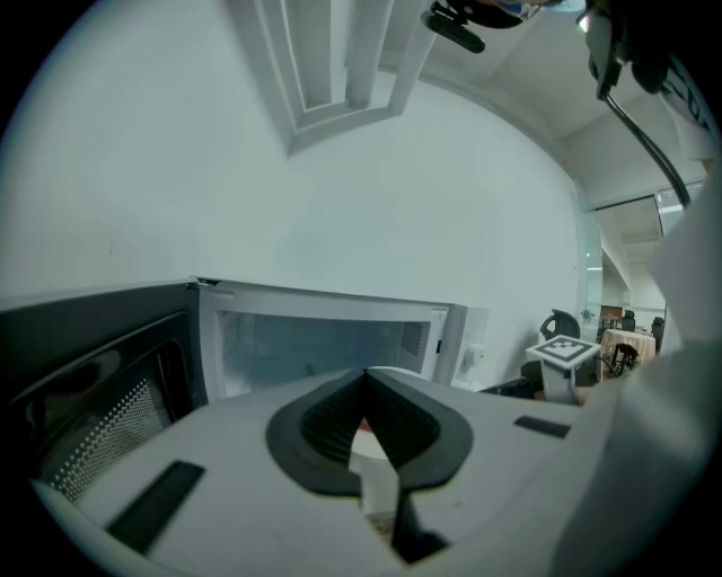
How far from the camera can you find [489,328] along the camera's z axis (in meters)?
0.725

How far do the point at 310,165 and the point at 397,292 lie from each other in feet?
2.267

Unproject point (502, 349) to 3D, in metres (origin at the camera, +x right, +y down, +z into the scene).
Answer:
(0.759, 0.338, 0.735)

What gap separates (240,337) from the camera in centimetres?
32.9

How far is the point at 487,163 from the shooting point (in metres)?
0.766

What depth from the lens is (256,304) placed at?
0.157 meters

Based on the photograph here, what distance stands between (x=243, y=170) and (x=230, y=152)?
79 millimetres

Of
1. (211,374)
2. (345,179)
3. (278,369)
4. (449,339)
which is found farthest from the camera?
(345,179)

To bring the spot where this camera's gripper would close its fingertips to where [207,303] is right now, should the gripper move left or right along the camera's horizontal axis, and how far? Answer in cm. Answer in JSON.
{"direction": "left", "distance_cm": 16.1}

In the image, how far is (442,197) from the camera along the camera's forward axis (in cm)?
71.5

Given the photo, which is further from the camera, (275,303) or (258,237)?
(258,237)

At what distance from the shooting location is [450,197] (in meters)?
0.720

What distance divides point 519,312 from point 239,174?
1.390 metres

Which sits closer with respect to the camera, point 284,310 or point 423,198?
point 284,310

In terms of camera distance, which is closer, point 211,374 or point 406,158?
point 211,374

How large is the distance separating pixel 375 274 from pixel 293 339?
392mm

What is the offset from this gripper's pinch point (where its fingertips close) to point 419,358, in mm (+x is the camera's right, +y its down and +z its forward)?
(86, 64, 148)

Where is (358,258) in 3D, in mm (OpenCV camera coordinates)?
(-14, -115, 666)

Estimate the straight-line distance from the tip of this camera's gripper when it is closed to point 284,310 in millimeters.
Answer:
110

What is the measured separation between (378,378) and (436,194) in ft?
2.833

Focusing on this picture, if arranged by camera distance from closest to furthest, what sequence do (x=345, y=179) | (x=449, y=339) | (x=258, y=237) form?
(x=449, y=339), (x=258, y=237), (x=345, y=179)

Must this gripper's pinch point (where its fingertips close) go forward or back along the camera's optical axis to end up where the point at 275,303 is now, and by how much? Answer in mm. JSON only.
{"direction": "forward", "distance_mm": 55}

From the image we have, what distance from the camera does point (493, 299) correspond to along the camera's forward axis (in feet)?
2.403

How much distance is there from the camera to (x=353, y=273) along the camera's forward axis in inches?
26.09

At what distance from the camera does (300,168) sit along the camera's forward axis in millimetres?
655

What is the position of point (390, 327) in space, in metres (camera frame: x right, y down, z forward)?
(0.060, 0.082, 0.342)

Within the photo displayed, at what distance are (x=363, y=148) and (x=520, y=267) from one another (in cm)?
106.3
